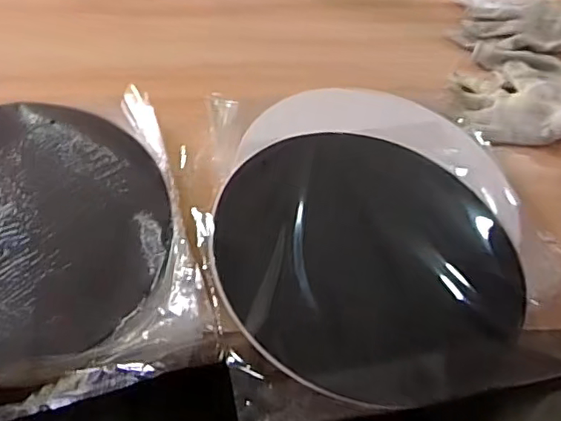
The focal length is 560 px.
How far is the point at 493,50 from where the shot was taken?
0.850 metres

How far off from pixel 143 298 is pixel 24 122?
0.247m

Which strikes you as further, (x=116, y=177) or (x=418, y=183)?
(x=418, y=183)

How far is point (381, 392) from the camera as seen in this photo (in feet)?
1.686

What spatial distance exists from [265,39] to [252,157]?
299 millimetres

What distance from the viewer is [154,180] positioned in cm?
55.1

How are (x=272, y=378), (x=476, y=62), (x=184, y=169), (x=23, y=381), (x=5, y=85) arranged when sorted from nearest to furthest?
(x=23, y=381) < (x=272, y=378) < (x=184, y=169) < (x=5, y=85) < (x=476, y=62)

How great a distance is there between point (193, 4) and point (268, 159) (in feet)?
1.157

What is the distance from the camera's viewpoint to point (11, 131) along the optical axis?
54.9cm

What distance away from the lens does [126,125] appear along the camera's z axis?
1.925 ft

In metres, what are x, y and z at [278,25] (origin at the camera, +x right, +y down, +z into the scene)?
(-0.008, -0.282, 0.853)

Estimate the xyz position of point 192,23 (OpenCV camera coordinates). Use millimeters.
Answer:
(-134, -280, 811)

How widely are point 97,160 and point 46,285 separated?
146mm

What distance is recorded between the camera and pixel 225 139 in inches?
25.09

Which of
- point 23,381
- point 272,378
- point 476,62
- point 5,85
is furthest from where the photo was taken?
point 476,62

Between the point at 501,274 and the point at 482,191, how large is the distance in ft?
0.316

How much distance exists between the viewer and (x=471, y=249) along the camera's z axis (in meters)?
0.640

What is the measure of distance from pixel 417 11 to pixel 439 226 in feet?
1.309

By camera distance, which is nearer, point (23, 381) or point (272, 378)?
point (23, 381)

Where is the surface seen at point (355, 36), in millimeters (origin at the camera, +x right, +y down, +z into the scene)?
(104, -262, 867)

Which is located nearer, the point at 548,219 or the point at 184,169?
the point at 184,169

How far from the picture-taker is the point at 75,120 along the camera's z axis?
1.897 feet

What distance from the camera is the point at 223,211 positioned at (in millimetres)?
572
